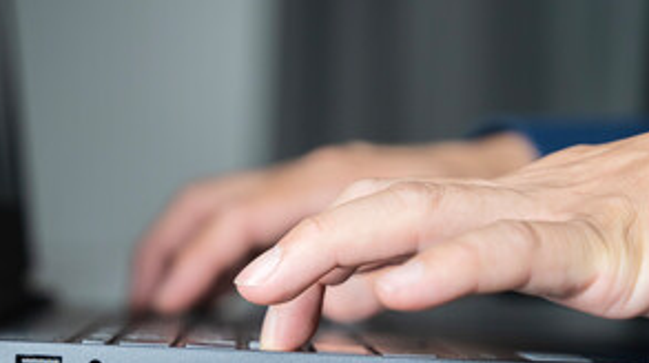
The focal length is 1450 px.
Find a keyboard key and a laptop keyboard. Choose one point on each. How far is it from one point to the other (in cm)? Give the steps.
Keyboard key: at (408, 346), depth ≈ 34.1 cm
Laptop keyboard: at (249, 339), depth ≈ 34.6 cm
Difference across the image ≈ 3.7 cm
Depth difference = 34.6 - 34.1 = 0.5 cm
Total distance = sqrt(difference across the image^2 + depth difference^2) = sqrt(3.7^2 + 0.5^2) = 3.7 cm
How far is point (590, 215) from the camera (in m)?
0.315
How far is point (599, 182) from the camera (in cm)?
32.5
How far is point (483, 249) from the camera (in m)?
0.294
